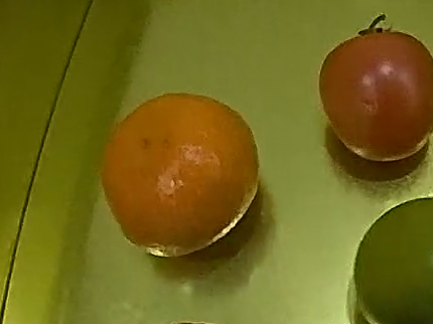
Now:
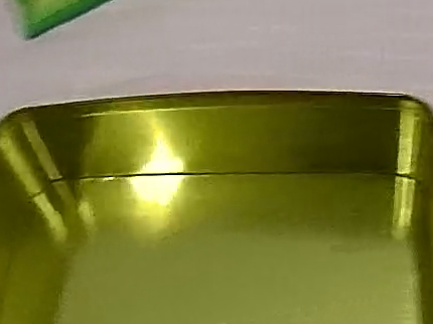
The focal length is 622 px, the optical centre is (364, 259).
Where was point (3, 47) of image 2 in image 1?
out of view
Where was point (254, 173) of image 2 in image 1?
out of view
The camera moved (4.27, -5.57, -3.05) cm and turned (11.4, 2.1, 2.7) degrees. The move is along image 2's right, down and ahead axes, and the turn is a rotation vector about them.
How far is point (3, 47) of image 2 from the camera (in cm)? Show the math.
In image 1: out of view, so can't triangulate
Estimated depth ≈ 31.9 cm
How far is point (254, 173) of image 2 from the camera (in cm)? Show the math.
In image 1: out of view, so can't triangulate
Estimated depth ≈ 26.5 cm
